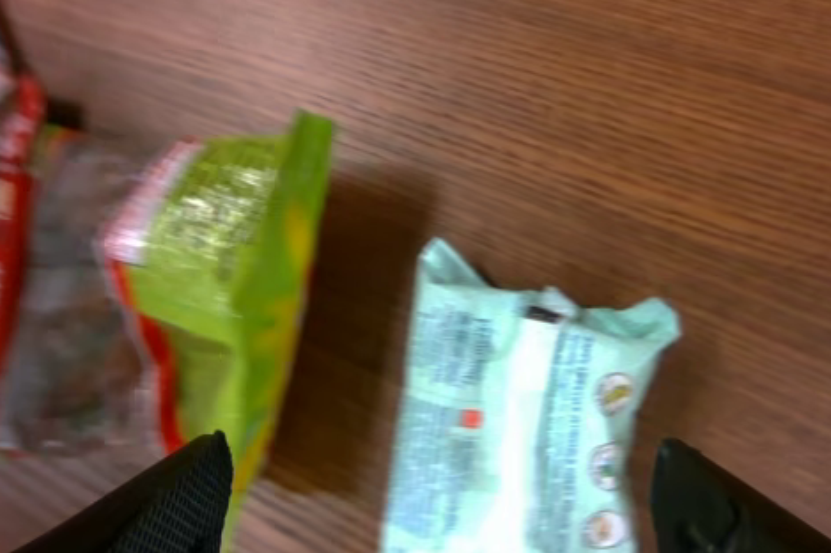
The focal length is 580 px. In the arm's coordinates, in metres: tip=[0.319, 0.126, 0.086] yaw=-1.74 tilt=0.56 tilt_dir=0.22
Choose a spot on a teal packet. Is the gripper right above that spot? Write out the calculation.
Teal packet: at (528, 367)
Going straight down, the gripper lands at: (495, 399)
Error right in the image ≈ 0.009 m
Error up in the image ≈ 0.010 m
Image right, in the arm's axes = (cos(yaw), sin(yaw)) = (cos(-1.74), sin(-1.74)) = (-0.168, -0.986)
Image up, in the arm's axes = (-sin(yaw), cos(yaw)) = (0.986, -0.168)
Move = error right · image right + error up · image up = 0.009 · (-0.168, -0.986) + 0.010 · (0.986, -0.168) = (0.008, -0.011) m
Goal = tip + move = (0.319, 0.126) + (0.008, -0.011) = (0.327, 0.115) m
Distance to move = √(0.008² + (-0.011)²) = 0.014 m
Lined up (within 0.02 m)? 0.014 < 0.02, so yes
